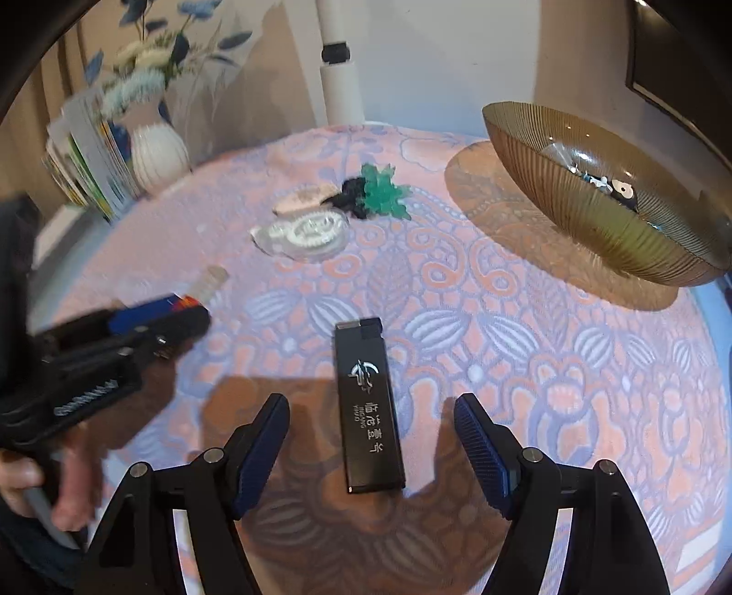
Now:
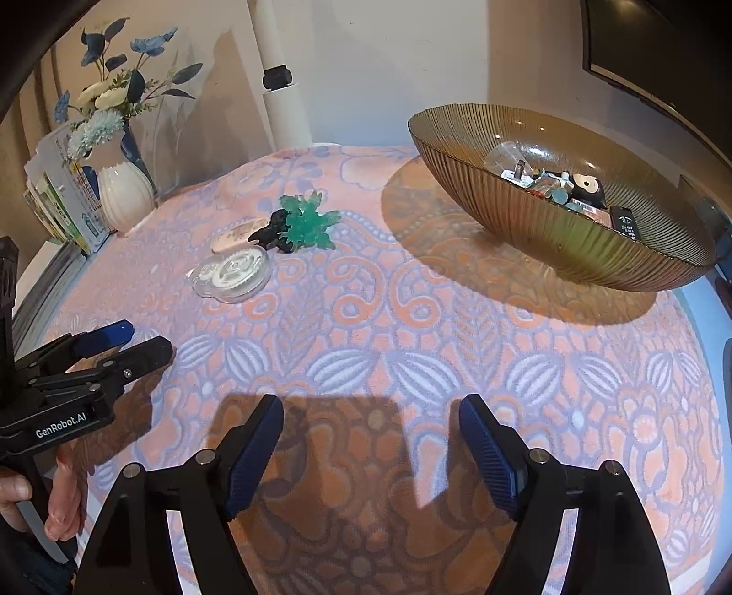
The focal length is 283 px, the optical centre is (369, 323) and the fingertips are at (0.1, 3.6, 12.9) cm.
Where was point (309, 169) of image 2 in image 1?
[368, 144]
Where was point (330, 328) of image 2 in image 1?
[421, 290]
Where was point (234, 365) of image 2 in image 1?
[320, 322]
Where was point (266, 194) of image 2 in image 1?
[326, 164]
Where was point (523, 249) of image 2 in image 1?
[578, 238]
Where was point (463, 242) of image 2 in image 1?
[525, 227]
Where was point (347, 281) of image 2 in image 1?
[430, 250]
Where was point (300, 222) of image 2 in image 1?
[379, 191]
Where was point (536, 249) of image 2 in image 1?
[589, 238]
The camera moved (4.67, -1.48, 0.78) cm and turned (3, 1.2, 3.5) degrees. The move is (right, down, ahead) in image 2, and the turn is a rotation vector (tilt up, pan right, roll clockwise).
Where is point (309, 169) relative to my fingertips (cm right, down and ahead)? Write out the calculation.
Same point in image 1: (368, 144)
Lens distortion: too large to triangulate
Depth ~ 26.0 cm
Right of the camera ~ -6.3 cm
Down from the camera ~ -16.2 cm
Offset = (right, down, depth) - fingertips = (-6.3, -16.2, 26.0) - (0.1, 3.6, 12.9) = (-6.4, -19.8, 13.1) cm
Is that point where the fingertips would close? no
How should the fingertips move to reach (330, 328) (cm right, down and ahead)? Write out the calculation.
Same point in image 1: (421, 290)
Lens distortion: small
With the camera's turn undone = (421, 290) rotated by (-3, -1.2, -3.5) degrees = (413, 302)
Shift in x = 413 - 330 = 83 px
Pixels from centre = 413 - 369 = 44 px
Depth = (focal length * move right - pixels from centre * move ahead) / shift = (283 * 4.67 - 44 * 0.78) / 83 = (1321.61 - 34.32) / 83 = 1287.29 / 83 = 15.5 cm
Right of the camera = (x - centre x) * depth / focal length = (330 - 369) * 15.5 / 283 = -2.1 cm
Down from the camera = (y - centre y) * depth / focal length = (328 - 323) * 15.5 / 283 = 0.3 cm
Offset = (right, down, depth) - fingertips = (-2.1, 0.3, 15.5) - (0.1, 3.6, 12.9) = (-2.2, -3.3, 2.6) cm
Is that point where the fingertips would close? no
